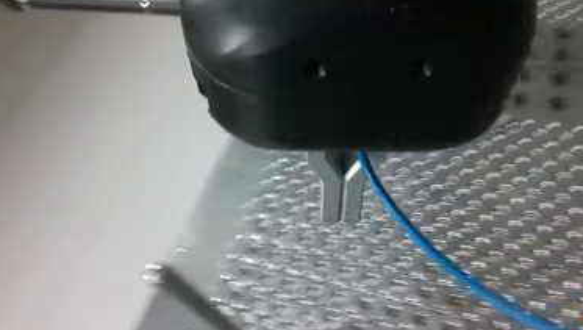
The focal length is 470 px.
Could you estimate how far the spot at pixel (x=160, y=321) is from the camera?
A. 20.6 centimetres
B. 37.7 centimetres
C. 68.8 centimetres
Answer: B
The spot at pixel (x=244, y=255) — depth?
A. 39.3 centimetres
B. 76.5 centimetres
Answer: A
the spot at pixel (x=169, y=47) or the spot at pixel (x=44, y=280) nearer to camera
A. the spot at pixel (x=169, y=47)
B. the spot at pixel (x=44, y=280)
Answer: B
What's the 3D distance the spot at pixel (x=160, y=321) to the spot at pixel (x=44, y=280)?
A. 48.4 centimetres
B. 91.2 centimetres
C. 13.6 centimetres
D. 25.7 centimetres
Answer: C
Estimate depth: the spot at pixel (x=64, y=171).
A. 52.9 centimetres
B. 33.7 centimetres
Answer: A
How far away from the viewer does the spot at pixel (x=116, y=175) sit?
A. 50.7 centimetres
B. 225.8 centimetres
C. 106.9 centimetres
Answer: A
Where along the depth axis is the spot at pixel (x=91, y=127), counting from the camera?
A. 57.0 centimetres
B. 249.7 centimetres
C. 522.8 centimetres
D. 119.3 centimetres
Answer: A
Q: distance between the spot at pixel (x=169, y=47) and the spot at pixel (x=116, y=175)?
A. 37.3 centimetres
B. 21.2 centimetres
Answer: B
